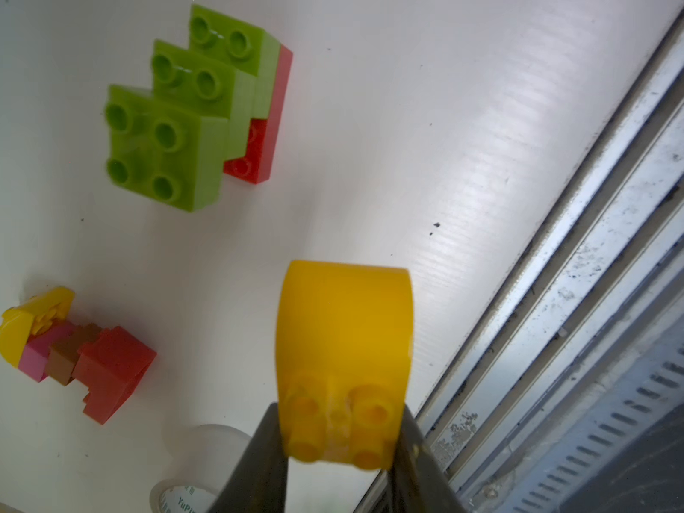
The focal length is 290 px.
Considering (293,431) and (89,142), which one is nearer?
(293,431)

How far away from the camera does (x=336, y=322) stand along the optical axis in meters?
0.069

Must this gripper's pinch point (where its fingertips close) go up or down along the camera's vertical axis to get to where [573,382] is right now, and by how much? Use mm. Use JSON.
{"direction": "down", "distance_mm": 25}

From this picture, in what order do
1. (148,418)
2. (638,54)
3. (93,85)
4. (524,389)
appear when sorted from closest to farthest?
1. (638,54)
2. (93,85)
3. (524,389)
4. (148,418)

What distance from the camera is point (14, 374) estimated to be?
27.3 centimetres

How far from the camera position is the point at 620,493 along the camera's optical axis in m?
0.213

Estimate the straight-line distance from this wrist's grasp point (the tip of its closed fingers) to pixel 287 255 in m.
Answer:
0.109

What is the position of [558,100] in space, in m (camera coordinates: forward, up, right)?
(0.137, 0.069, 0.102)

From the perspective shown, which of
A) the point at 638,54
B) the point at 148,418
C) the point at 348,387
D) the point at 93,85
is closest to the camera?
the point at 348,387

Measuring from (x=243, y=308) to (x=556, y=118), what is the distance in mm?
210

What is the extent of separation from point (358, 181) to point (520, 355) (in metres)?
0.148

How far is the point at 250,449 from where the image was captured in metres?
0.072

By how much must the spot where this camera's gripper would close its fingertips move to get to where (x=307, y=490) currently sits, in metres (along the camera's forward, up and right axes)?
(0.179, -0.160, -0.032)

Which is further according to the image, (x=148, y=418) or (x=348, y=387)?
(x=148, y=418)

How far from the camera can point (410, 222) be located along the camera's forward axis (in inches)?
6.56

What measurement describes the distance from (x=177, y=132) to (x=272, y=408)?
8.6 centimetres

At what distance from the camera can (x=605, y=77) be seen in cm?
13.1

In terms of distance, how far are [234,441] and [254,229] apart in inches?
7.16

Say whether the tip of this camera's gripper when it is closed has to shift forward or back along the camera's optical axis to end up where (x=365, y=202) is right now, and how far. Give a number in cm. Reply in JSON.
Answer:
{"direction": "forward", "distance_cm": 7.0}

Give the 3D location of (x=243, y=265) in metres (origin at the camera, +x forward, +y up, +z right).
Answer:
(0.192, -0.006, -0.066)

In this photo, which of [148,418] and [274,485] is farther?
[148,418]

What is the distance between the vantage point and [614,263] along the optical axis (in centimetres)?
16.2

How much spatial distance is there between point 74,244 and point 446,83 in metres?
0.264

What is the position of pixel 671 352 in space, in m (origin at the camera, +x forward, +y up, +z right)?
(0.170, -0.053, 0.193)

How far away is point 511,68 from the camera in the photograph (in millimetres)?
134

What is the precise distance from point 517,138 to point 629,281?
9.9cm

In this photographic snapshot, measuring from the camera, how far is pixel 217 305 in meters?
0.207
